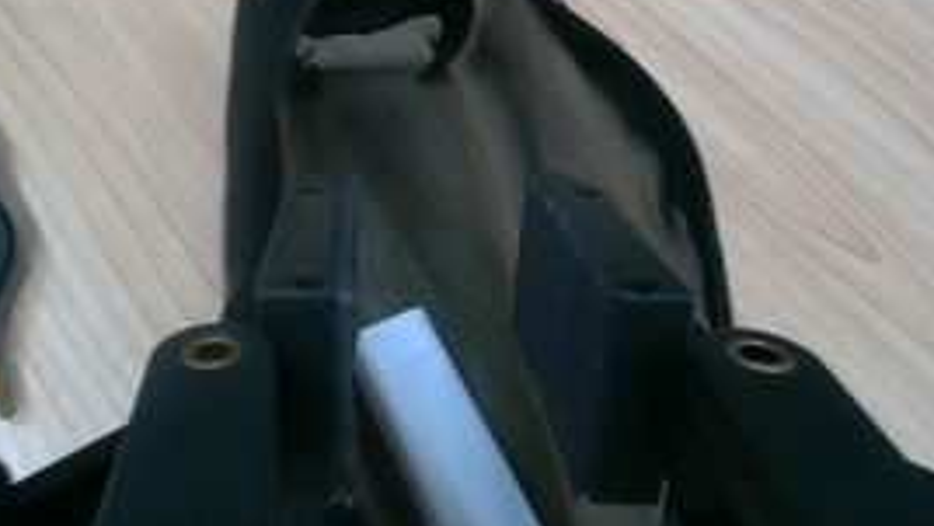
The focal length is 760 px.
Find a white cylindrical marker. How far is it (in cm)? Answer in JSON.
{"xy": [465, 468], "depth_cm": 15.9}
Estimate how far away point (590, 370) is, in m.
0.078
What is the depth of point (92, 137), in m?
0.226
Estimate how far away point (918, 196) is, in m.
0.227
